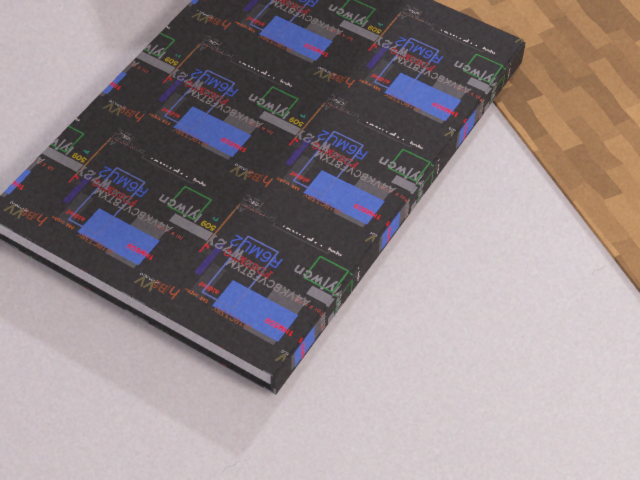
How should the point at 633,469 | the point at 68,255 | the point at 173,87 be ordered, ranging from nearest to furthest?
the point at 633,469 → the point at 68,255 → the point at 173,87

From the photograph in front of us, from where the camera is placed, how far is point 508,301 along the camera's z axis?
0.465 meters

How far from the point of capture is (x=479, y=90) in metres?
0.504

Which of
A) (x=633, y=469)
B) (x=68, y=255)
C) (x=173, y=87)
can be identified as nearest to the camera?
(x=633, y=469)

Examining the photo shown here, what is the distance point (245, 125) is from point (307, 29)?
55mm

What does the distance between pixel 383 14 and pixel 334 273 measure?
12.7cm

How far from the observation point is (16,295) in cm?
46.4

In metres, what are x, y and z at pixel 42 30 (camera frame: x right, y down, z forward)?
(-0.113, -0.086, 0.540)

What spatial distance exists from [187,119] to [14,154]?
0.223 ft

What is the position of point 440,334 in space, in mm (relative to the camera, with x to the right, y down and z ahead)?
(42, 33, 456)

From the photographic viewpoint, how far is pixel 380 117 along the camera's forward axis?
0.496 m

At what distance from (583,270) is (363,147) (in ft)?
0.299

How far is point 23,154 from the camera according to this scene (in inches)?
19.74

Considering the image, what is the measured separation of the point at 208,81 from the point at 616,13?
6.83 inches

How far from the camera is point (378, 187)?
18.74 inches

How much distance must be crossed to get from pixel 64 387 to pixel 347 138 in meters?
0.137

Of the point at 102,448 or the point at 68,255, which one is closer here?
the point at 102,448

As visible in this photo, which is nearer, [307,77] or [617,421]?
[617,421]

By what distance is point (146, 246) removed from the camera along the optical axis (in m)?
0.459

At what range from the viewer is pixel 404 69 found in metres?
0.510

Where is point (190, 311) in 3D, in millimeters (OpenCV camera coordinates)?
(-43, 24, 444)

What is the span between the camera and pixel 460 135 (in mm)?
497
